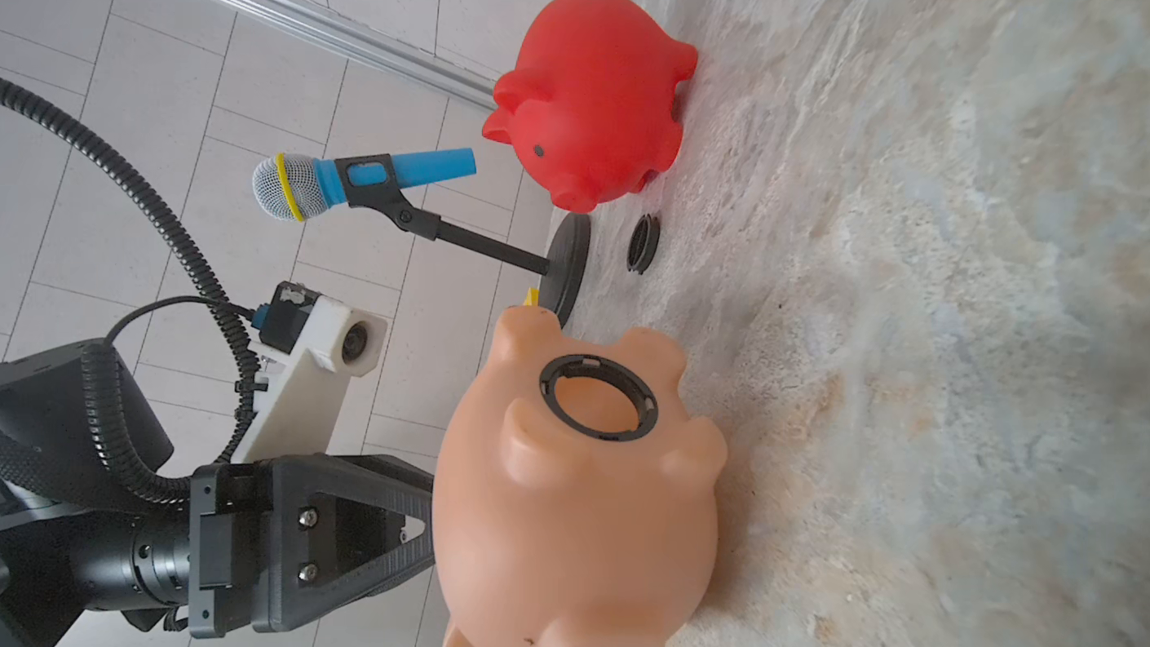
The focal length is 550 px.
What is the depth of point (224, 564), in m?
0.223
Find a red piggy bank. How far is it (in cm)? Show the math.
Pixel: (587, 92)
Edge pixels: (520, 49), (673, 162)
Apparent size = √((673 − 520)² + (162 − 49)²) = 190 px
Actual size ≈ 11.0 cm
Depth = focal length × actual size / apparent size = 550 × 11.0 / 190 = 31.8 cm
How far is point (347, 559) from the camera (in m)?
0.256
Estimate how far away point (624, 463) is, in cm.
16.7
